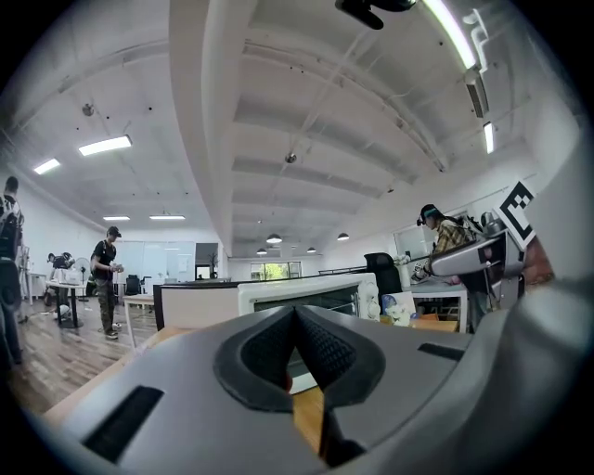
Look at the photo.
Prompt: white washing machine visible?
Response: No.

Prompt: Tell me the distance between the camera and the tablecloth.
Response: Not found.

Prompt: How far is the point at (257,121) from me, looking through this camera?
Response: Roughly 1.97 metres.

